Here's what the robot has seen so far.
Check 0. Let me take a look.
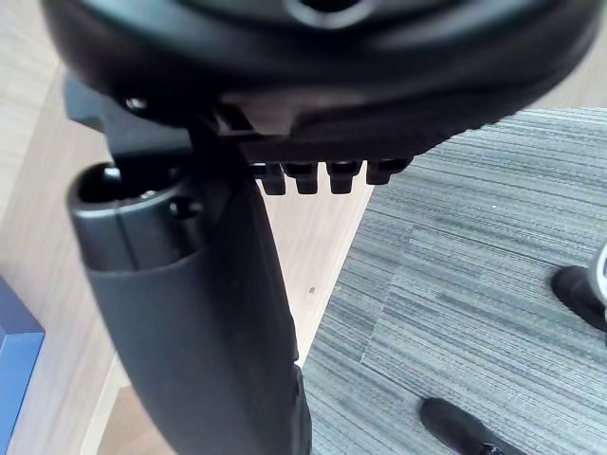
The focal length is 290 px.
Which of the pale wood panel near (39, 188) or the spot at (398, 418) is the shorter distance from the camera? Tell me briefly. the pale wood panel near (39, 188)
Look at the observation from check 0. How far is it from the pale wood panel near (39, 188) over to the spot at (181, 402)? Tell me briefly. About 446 mm, straight-line.
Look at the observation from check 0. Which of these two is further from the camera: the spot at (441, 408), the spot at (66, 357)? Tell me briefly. Looks like the spot at (441, 408).
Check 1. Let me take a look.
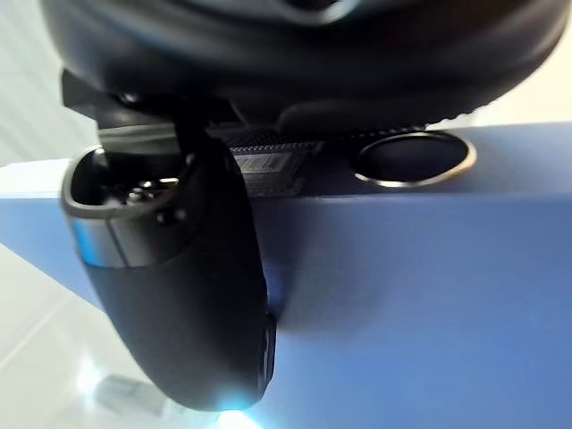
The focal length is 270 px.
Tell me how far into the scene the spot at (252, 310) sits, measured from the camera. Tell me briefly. Around 70 mm.
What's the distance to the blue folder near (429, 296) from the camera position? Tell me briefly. I'd say 78 mm.
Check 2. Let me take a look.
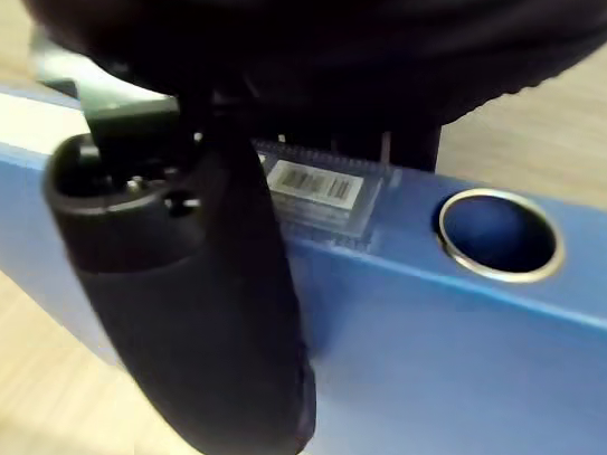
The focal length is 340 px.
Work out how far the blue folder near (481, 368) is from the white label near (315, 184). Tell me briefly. Just about 54 mm.
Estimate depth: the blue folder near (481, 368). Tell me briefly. That's 71 mm.
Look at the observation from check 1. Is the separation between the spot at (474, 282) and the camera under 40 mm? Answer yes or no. No
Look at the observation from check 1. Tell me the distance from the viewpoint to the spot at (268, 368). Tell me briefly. About 88 mm from the camera.
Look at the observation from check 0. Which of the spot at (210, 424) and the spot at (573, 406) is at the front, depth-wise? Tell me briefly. I'd say the spot at (210, 424).
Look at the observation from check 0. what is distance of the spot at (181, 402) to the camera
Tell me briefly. About 62 mm from the camera.
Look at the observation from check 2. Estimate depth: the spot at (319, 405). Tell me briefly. 118 mm or so.
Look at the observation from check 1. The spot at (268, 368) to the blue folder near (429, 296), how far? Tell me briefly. They're about 55 mm apart.
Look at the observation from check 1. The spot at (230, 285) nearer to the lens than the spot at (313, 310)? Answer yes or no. Yes
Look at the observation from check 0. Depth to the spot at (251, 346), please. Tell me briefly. I'd estimate 64 mm.
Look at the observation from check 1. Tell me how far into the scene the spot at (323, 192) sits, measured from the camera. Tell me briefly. 68 mm.
